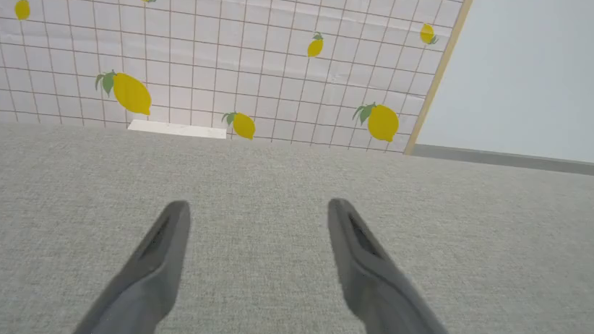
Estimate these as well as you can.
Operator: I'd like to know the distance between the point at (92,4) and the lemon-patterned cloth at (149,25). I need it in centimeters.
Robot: Roughly 11.3 centimeters
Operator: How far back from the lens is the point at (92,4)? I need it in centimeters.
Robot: Roughly 66.4 centimeters
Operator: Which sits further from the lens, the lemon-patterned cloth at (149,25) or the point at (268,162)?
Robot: The lemon-patterned cloth at (149,25)
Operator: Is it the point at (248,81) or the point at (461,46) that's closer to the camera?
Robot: The point at (248,81)
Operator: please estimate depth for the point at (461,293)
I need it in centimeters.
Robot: Roughly 20.1 centimeters
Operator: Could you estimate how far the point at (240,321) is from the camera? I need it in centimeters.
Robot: Roughly 15.7 centimeters
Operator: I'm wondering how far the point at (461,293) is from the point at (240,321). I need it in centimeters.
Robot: Roughly 12.2 centimeters
